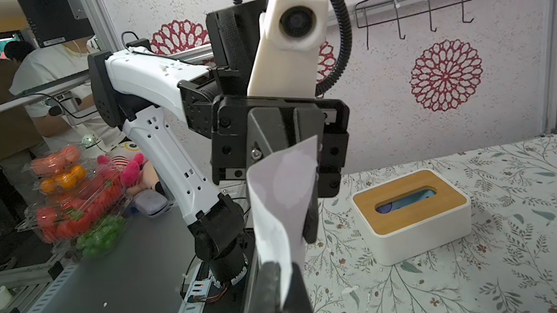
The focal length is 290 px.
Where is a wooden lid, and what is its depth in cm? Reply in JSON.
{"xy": [386, 222], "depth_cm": 49.5}
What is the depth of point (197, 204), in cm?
47.2
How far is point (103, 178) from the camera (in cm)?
77.9
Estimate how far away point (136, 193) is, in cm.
86.8
